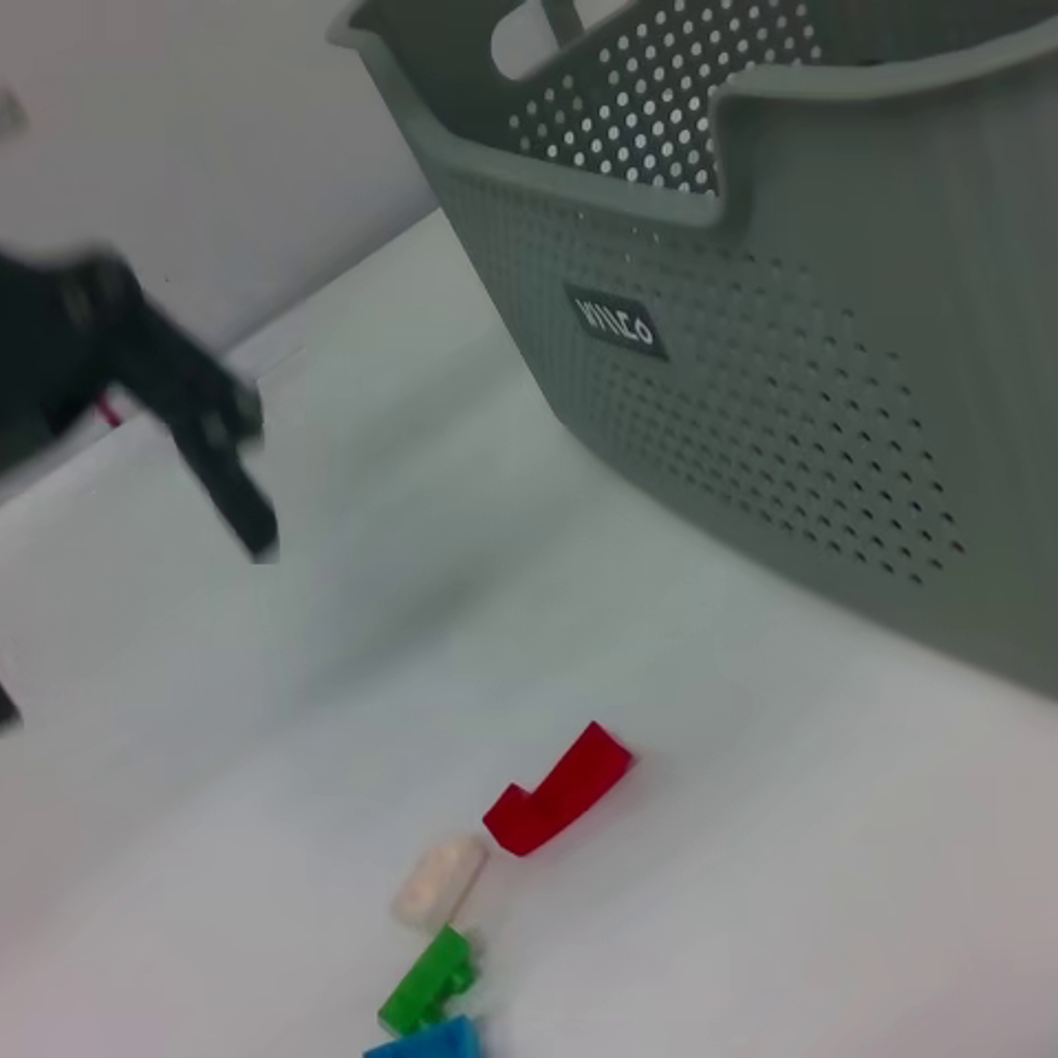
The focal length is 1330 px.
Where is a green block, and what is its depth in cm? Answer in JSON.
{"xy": [439, 975], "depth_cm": 38.2}
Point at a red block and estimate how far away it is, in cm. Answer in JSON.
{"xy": [523, 821], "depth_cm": 41.8}
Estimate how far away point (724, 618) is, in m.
0.46
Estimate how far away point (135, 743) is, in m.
0.57
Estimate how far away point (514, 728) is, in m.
0.47
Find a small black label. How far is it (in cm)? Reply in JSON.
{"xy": [616, 320], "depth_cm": 43.3}
